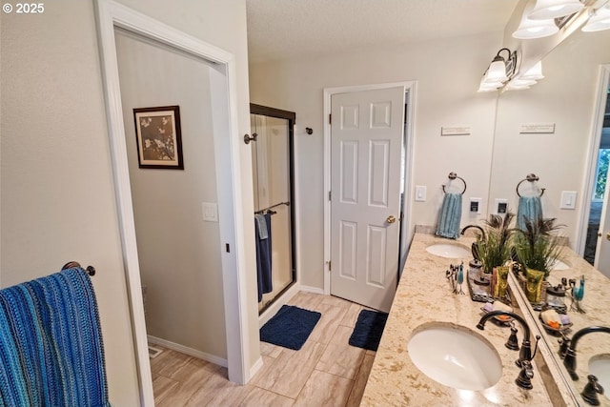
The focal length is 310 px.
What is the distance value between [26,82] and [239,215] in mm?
1185

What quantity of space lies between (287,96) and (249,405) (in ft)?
8.60

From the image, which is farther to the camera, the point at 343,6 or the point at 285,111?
the point at 285,111

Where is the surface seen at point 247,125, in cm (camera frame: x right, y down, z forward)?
(-36, -49, 192)

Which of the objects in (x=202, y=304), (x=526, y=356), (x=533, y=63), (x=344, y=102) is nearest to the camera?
(x=526, y=356)

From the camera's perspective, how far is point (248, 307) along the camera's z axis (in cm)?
206

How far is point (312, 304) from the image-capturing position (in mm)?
3113

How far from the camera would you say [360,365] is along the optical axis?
2254mm

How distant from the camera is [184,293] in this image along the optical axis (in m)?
2.30

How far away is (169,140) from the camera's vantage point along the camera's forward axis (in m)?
2.09

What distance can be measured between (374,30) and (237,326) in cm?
233

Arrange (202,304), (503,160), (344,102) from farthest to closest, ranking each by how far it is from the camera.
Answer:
(344,102) → (202,304) → (503,160)

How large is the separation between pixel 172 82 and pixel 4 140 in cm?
136

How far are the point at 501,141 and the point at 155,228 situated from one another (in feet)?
8.10

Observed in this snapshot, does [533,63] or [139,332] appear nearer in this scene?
[139,332]

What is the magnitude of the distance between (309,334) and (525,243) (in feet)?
6.05

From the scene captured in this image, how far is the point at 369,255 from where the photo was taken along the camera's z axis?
2990 mm

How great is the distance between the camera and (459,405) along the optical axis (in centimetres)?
91

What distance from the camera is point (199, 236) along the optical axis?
7.01ft

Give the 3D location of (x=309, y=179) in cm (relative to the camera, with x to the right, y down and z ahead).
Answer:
(4, -24, 314)

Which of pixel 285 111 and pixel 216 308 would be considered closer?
pixel 216 308

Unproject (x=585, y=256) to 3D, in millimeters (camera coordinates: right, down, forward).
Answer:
(941, 179, 1029)

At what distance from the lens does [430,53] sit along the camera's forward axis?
98.2 inches
